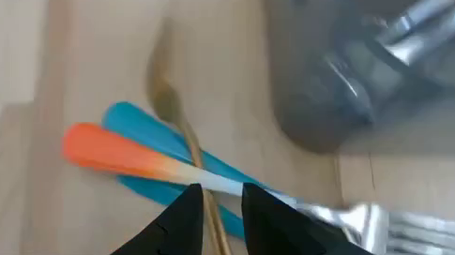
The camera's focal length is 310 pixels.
In the wrist camera image, what side-to-side and up-down translation aligns the tool tip with the fork near 403,234, in centimeters?
Answer:
Right: 7.9 centimeters, down: 2.8 centimeters
How far must I push the gripper forward so the fingertips line up with the fork near 403,234, in centimeters?
Answer:
1.3 centimeters
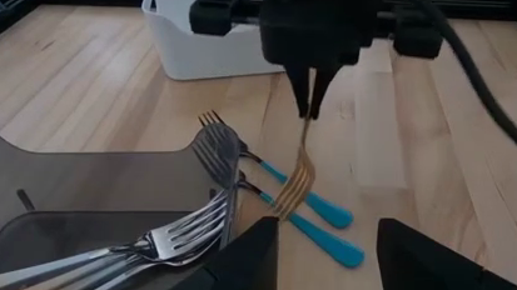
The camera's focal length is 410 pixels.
How far must I push the gripper forward so the fingertips line up with the blue handle near 328,210, in centimeters?
Answer:
18.9 centimeters
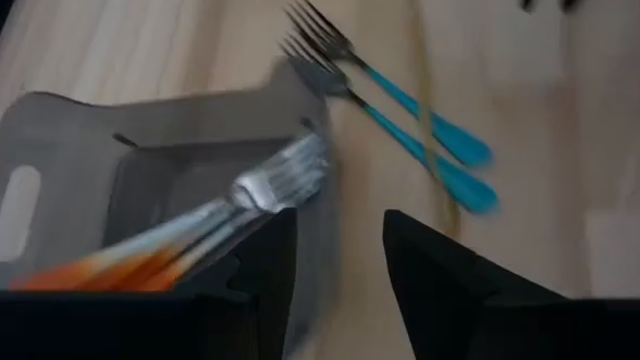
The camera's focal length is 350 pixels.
How far must I push the gripper forward so the fingertips line up with the dark-tined fork near 320,73, in centimeters?
Answer:
16.5 centimeters
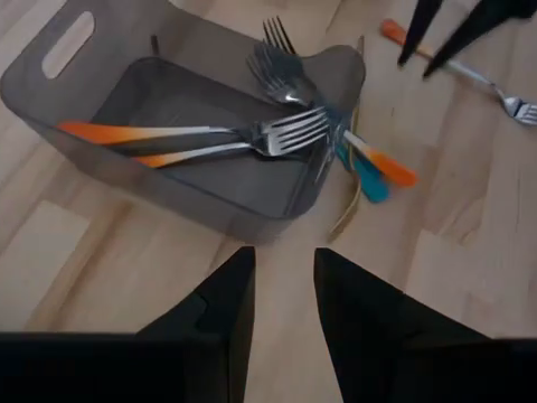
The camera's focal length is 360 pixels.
How far must I push the gripper forward so the fingertips line up with the fork near 534,115, in centimeters?
Answer:
26.0 centimeters
